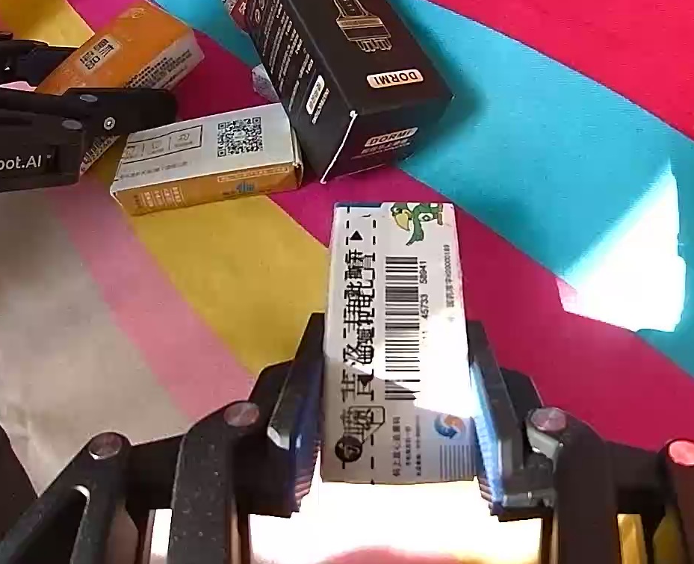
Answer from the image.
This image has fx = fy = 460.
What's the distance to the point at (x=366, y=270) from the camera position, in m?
It's roughly 0.117m from the lens.
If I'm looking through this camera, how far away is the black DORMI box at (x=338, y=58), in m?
It's about 0.141m away.
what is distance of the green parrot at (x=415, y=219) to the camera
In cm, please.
Approximately 12.2cm.
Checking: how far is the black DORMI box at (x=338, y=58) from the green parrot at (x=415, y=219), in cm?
Roughly 6.4cm in a straight line.
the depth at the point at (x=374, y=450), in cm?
9.6cm from the camera.
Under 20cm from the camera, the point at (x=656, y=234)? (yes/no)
Yes.
